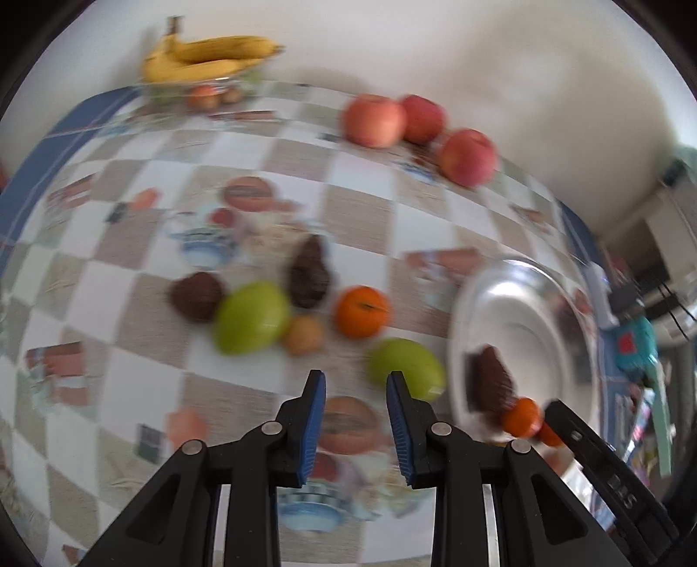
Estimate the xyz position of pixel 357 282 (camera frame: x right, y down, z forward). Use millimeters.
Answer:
(4, -19, 212)

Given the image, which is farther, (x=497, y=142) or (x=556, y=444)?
(x=497, y=142)

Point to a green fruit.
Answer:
(407,367)

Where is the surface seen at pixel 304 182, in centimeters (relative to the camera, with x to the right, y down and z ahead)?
(-4.6, -11.7, 23.2)

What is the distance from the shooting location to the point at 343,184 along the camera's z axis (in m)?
0.242

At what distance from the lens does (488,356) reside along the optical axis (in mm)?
199

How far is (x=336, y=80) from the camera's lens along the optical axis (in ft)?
1.059

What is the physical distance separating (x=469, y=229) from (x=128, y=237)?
0.341m

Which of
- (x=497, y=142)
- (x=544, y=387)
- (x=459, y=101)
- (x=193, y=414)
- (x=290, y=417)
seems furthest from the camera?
(x=497, y=142)

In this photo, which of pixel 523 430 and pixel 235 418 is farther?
pixel 523 430

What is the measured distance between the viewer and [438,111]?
11.00 inches

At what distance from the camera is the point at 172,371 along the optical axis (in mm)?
148

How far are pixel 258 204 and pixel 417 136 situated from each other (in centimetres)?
24.1

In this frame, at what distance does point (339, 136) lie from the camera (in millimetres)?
283

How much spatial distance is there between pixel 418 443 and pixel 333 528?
0.418ft

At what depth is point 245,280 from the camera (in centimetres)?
18.8

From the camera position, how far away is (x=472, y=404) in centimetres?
19.7

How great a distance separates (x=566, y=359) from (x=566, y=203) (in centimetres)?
43.6
